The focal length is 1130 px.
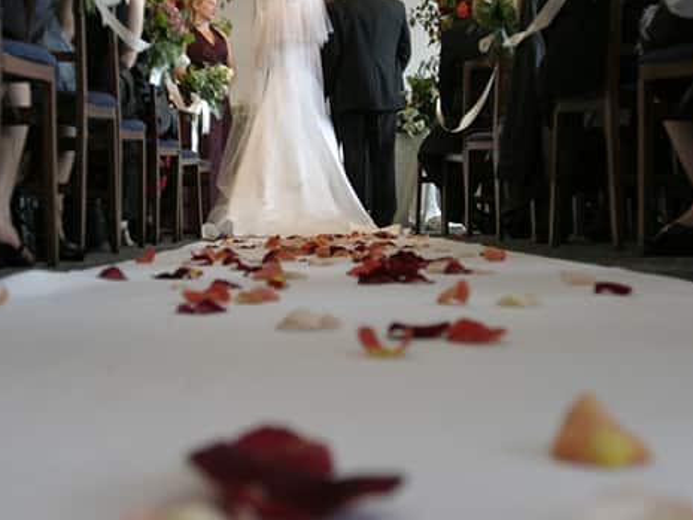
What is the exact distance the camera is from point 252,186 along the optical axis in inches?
267

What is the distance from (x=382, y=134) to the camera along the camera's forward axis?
7092 millimetres

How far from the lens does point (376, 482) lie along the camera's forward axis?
0.45 meters

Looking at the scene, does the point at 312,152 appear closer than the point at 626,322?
No

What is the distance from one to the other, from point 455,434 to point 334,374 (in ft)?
0.82

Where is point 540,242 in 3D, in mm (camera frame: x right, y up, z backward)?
(763, 72, -4467)

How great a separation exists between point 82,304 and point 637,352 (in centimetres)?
84

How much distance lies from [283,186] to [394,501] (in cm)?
623

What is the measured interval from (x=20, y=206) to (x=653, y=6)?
1817 mm

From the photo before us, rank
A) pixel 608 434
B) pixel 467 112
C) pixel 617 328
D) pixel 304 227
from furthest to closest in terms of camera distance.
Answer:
pixel 304 227 → pixel 467 112 → pixel 617 328 → pixel 608 434

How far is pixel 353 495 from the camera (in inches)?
17.9

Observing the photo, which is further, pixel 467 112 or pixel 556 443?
pixel 467 112

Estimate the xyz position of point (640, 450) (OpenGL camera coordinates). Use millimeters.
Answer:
(155, -101, -605)

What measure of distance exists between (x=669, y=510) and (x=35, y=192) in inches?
122

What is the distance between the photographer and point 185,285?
193 cm

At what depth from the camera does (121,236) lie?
400 centimetres

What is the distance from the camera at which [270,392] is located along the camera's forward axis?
838 mm

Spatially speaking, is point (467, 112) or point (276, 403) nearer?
point (276, 403)

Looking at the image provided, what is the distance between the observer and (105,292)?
1.80 m

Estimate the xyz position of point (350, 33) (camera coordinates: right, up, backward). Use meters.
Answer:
(0.03, 1.40, -6.93)

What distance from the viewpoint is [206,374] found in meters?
0.92

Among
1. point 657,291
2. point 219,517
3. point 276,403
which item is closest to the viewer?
point 219,517

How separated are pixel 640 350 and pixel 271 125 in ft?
19.4
